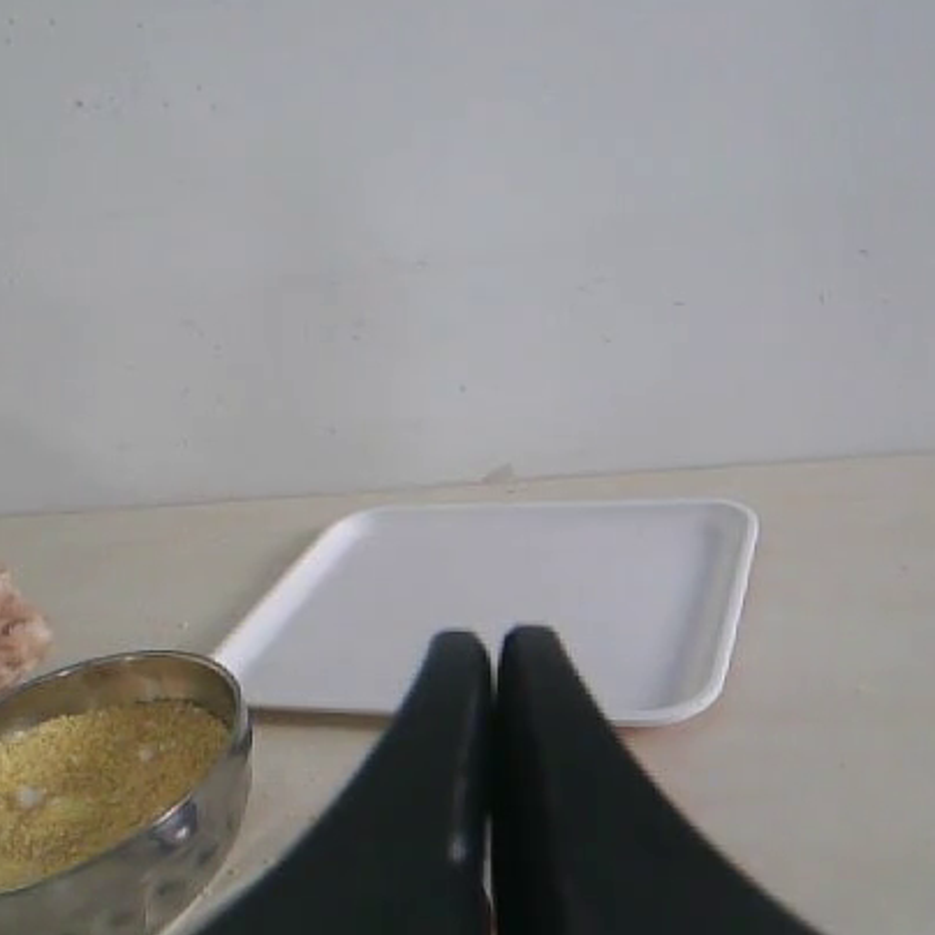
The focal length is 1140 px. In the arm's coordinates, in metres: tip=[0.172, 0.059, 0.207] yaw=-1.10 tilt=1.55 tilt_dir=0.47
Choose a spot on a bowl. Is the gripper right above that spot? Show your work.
Bowl: pixel (79, 917)
Where the gripper would land: below the picture
Gap right in the picture ≈ -0.178 m
Gap up in the picture ≈ 0.191 m
Picture right, in the arm's axes = (cos(yaw), sin(yaw)) = (cos(-1.10), sin(-1.10)) = (0.454, -0.891)
Picture up, in the arm's axes = (-sin(yaw), cos(yaw)) = (0.891, 0.454)
Move = gap right × picture right + gap up × picture up = -0.178 × (0.454, -0.891) + 0.191 × (0.891, 0.454) = (0.089, 0.245) m
Target = tip + move = (0.172, 0.059) + (0.089, 0.245) = (0.261, 0.304) m
Distance to move = √(0.089² + 0.245²) = 0.261 m
Lined up (within 0.02 m)? 0.261 ≥ 0.02, so no
